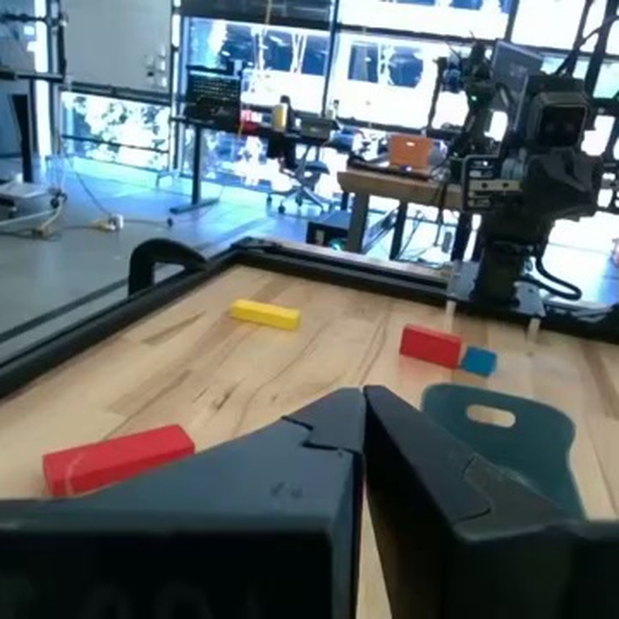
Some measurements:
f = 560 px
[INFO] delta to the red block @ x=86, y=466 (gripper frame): left by 14.7 cm / down by 14.9 cm / forward by 19.3 cm
